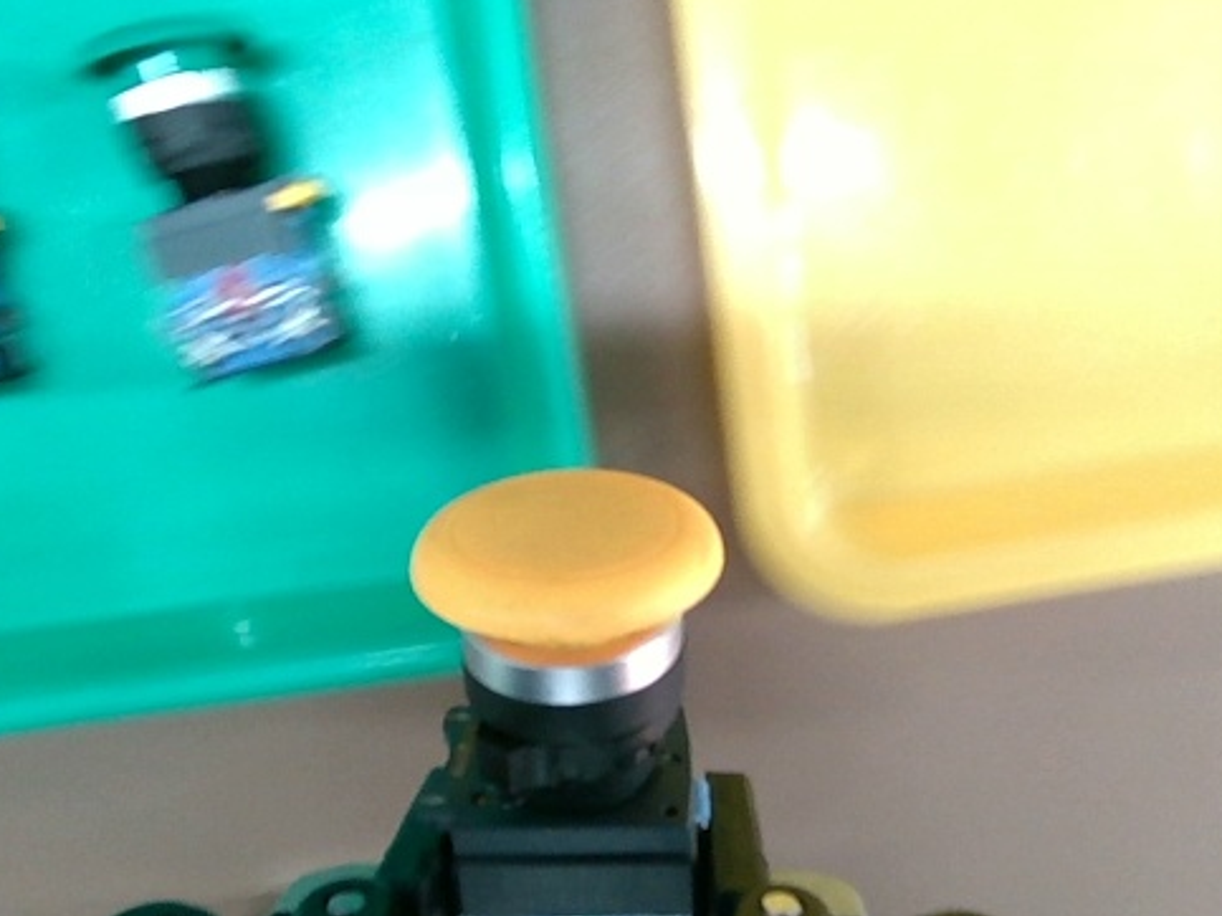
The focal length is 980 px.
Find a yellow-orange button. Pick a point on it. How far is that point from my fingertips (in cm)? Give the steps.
Where the fingertips would meet: pixel (594, 831), depth ≈ 16.4 cm
Yellow-orange button: pixel (560, 565), depth ≈ 12.5 cm
Ahead = object depth - fingertip depth = 12.5 - 16.4 = -3.9 cm
Right of the fingertips ≈ -0.2 cm
Down from the fingertips ≈ -4.8 cm
Total distance = √(ahead² + right² + down²) = √((-3.9)² + (-0.2)² + (-4.8)²) = 6.2 cm
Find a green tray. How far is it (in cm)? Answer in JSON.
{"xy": [99, 535], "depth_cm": 26.1}
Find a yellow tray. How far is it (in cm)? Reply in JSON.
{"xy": [1076, 153], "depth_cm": 26.0}
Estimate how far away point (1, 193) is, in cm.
24.4
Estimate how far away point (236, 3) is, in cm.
23.8
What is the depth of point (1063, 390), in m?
0.27
